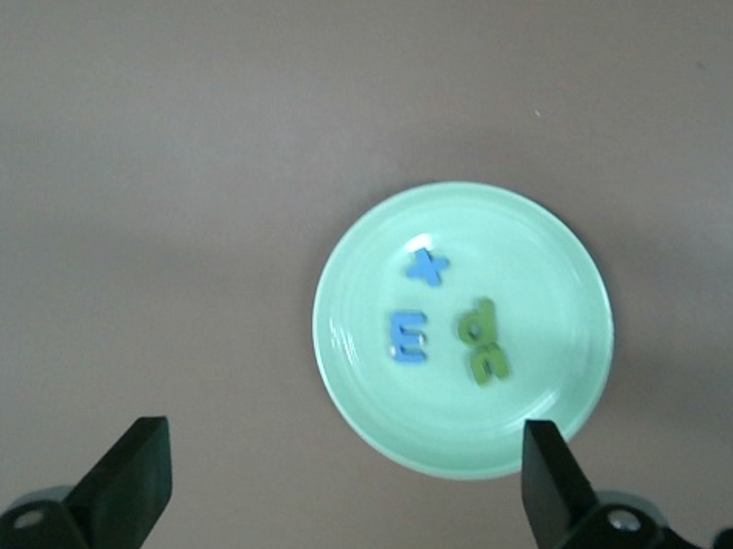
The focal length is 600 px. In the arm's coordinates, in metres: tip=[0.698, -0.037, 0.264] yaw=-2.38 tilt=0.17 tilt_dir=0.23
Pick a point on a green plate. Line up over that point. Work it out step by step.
Green plate: pixel (446, 424)
Going straight down, the gripper lands at: (426, 312)
Offset right in the image ≈ 0.013 m
Offset up in the image ≈ -0.080 m
Image right, in the arm's axes = (cos(yaw), sin(yaw)) = (cos(-2.38), sin(-2.38)) = (-0.724, -0.690)
Image up, in the arm's axes = (-sin(yaw), cos(yaw)) = (0.690, -0.724)
Move = offset right × image right + offset up × image up = 0.013 × (-0.724, -0.690) + (-0.080) × (0.690, -0.724) = (-0.065, 0.049) m
Target = tip + move = (0.698, -0.037) + (-0.065, 0.049) = (0.633, 0.012) m
Distance to move = √((-0.065)² + 0.049²) = 0.081 m
Already lined up (within 0.02 m)? 0.081 ≥ 0.02, so no
